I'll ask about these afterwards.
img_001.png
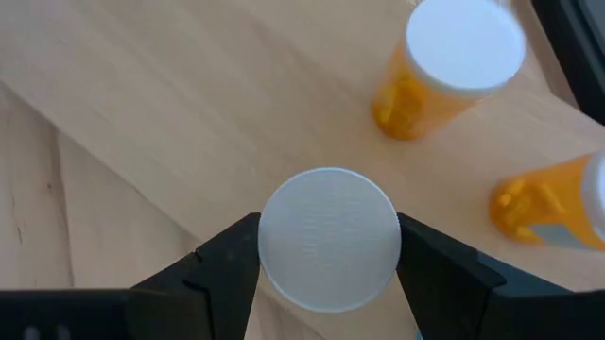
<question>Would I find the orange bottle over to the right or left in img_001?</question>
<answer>right</answer>
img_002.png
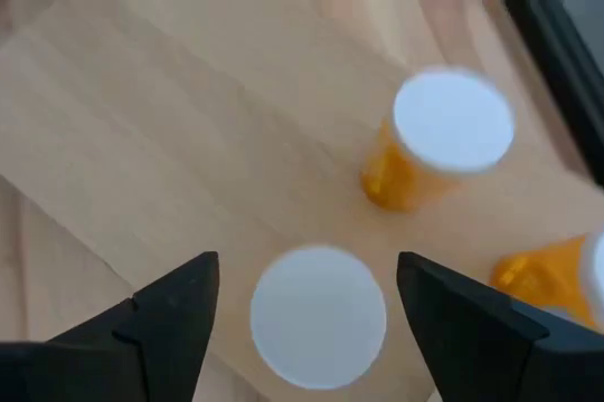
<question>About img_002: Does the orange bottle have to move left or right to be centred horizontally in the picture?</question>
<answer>left</answer>
